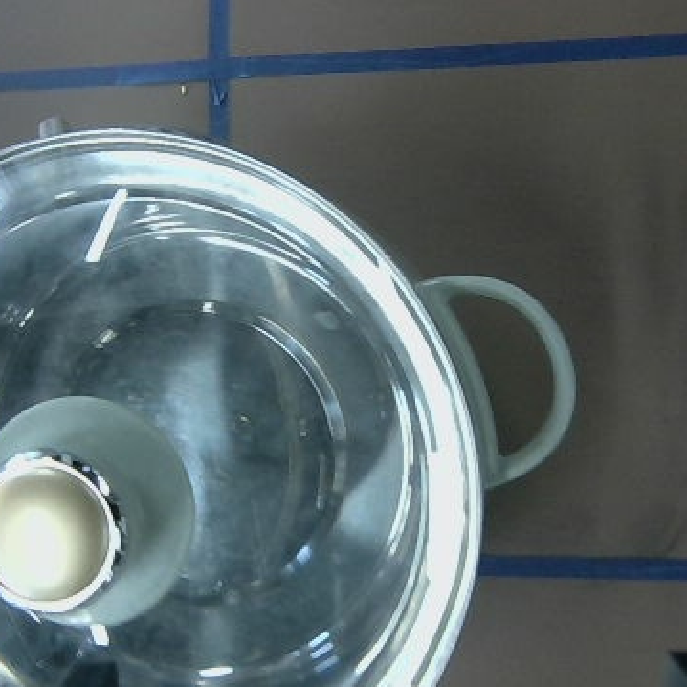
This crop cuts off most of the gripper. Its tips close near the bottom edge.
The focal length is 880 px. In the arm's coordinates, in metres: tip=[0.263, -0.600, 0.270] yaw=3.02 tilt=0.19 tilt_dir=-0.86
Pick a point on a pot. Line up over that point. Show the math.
Pot: at (232, 398)
Going straight down, the gripper lands at: (412, 534)
Offset right in the picture ≈ -0.082 m
Offset up in the picture ≈ 0.045 m
Picture right, in the arm's axes = (cos(yaw), sin(yaw)) = (cos(3.02), sin(3.02)) = (-0.993, 0.121)
Picture up, in the arm's axes = (-sin(yaw), cos(yaw)) = (-0.121, -0.993)
Move = offset right × picture right + offset up × picture up = -0.082 × (-0.993, 0.121) + 0.045 × (-0.121, -0.993) = (0.076, -0.055) m
Target = tip + move = (0.263, -0.600) + (0.076, -0.055) = (0.339, -0.655) m
Length of the move = √(0.076² + (-0.055)²) = 0.094 m
Lined up already (within 0.02 m)? 0.094 ≥ 0.02, so no
